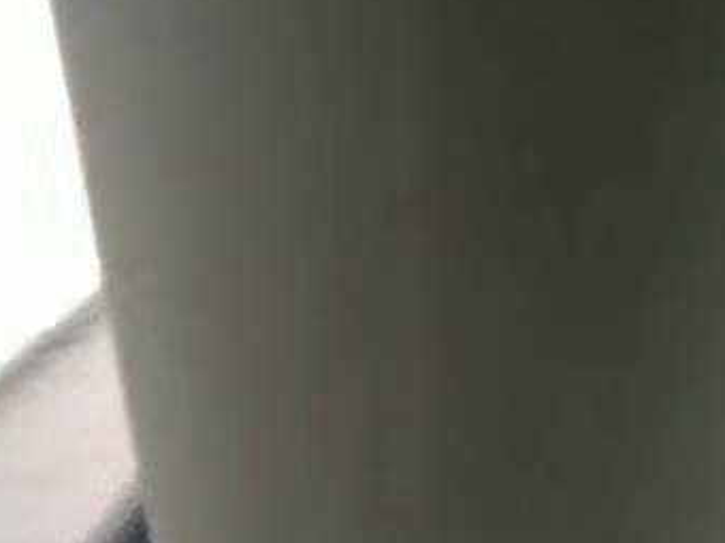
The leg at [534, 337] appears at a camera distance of 4.1 cm.
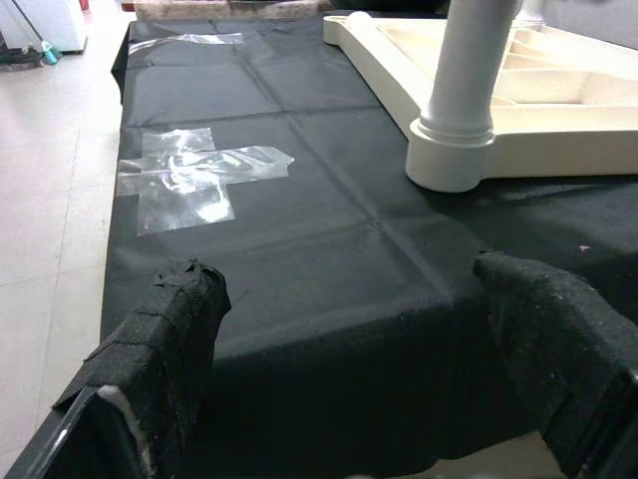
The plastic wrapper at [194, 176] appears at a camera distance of 28.5 cm.
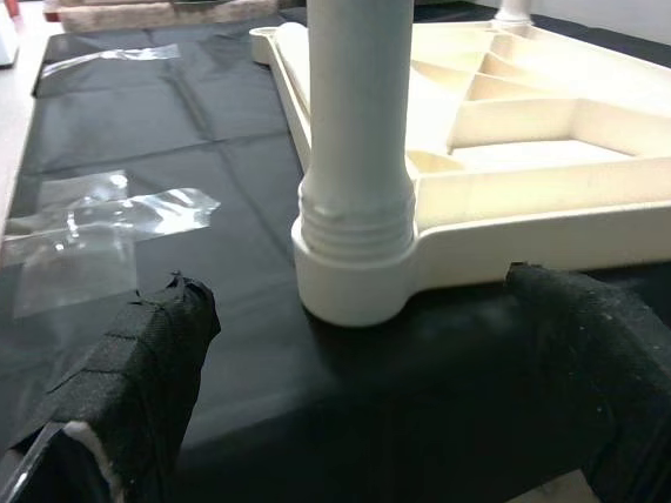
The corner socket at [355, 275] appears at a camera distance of 20.5 cm.
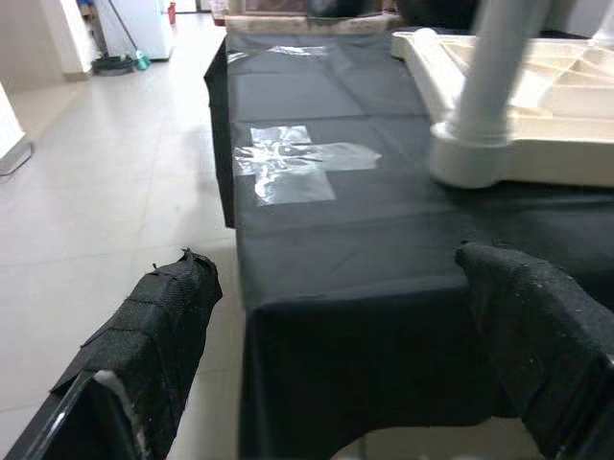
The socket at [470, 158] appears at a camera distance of 28.7 cm.
